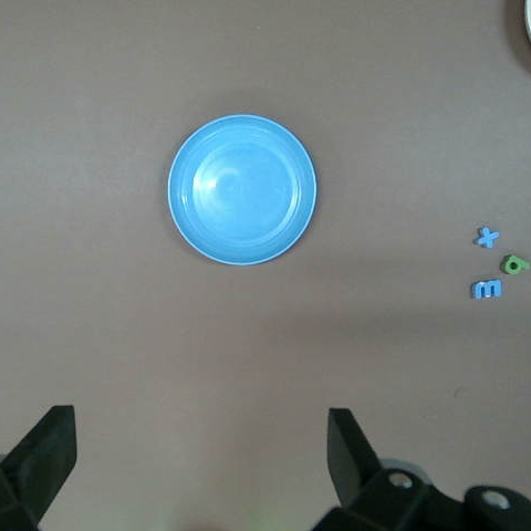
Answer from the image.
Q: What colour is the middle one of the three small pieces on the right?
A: The middle piece is green.
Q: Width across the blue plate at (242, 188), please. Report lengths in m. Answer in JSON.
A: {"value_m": 0.201}
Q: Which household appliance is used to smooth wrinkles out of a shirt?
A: An iron
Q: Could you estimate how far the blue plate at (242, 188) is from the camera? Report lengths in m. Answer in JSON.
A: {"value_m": 0.595}
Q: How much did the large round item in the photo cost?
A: Can't tell from the photo
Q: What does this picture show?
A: It shows a blue plate on a plain greyish-beige surface, with three small letter- or symbol-shaped pieces to its right and black gripper parts at the bottom edge.
